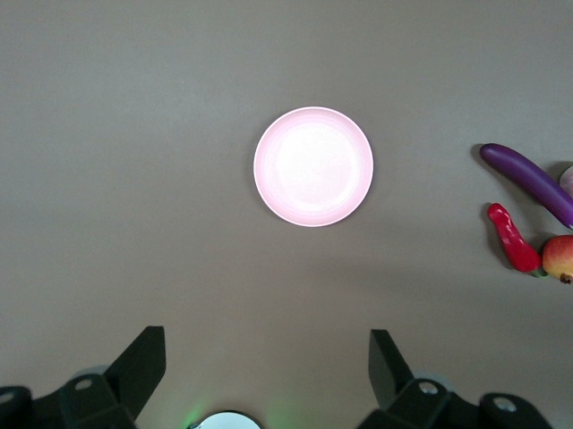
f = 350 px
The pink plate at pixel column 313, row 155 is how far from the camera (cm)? 59.0 cm
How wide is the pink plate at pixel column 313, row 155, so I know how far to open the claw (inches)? 7.7 in
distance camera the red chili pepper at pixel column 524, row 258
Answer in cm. 58.4 cm
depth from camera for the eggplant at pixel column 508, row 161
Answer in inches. 21.7 in
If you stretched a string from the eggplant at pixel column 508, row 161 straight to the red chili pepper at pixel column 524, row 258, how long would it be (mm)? 171 mm
